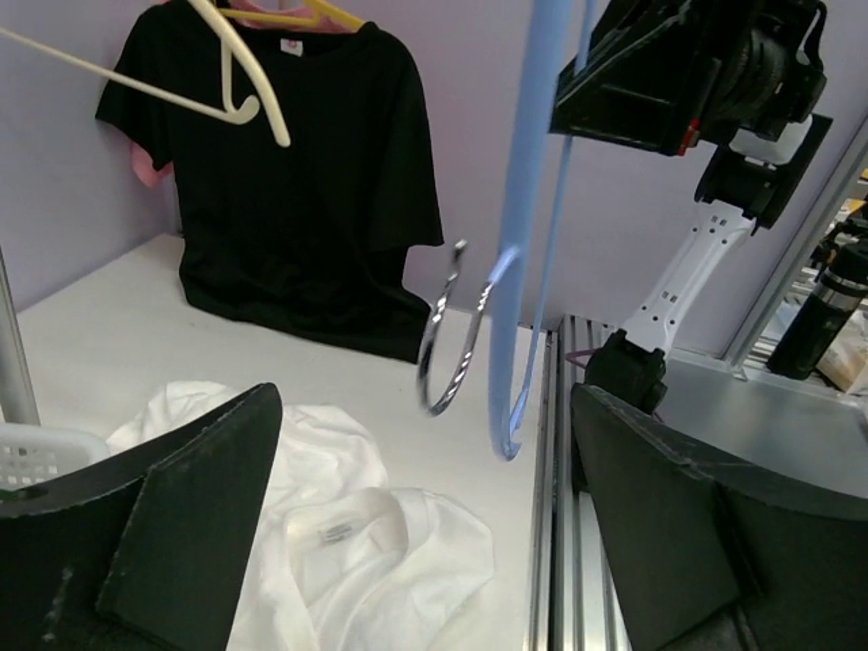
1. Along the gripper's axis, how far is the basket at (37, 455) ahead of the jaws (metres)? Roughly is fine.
0.11
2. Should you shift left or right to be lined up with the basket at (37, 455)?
left
